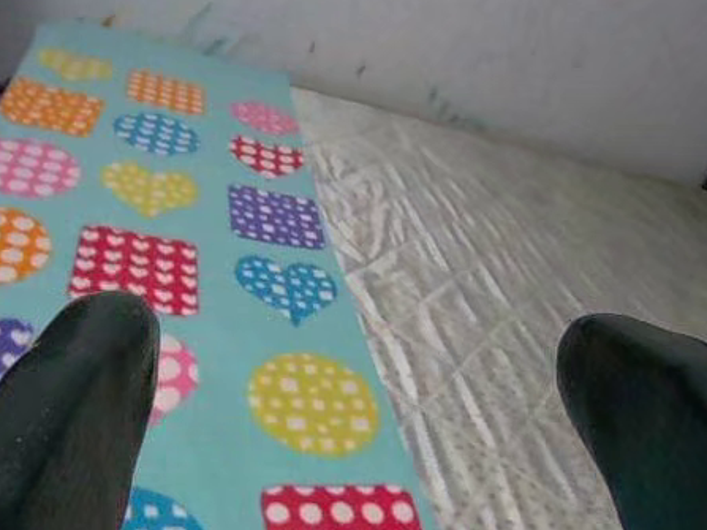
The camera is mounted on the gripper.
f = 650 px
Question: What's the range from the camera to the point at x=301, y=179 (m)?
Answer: 0.998 m

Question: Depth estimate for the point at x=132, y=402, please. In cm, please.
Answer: 8.5 cm

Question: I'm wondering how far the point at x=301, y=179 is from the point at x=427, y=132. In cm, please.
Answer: 50.8 cm

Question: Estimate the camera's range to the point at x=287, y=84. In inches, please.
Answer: 52.0 in

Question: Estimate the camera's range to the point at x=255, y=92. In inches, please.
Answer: 48.3 in

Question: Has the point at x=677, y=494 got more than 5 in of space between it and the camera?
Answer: no

